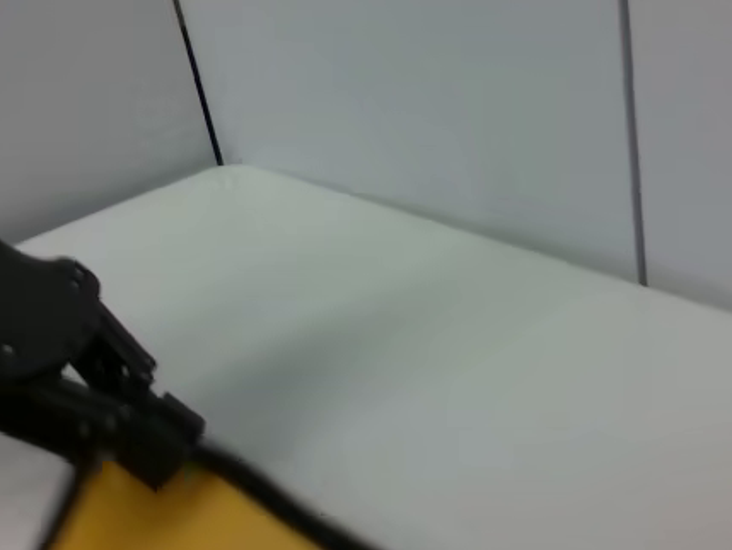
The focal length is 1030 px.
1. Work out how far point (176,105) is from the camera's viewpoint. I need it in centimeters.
83.3 centimeters, roughly.
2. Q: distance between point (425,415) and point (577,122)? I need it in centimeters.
approx 17.0 centimeters
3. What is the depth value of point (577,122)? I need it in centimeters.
It's 51.6 centimeters away.
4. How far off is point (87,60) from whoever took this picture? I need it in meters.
Somewhere near 0.767 meters.
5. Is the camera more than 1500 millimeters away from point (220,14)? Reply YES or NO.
NO
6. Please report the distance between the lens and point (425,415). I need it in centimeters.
That's 45.8 centimeters.
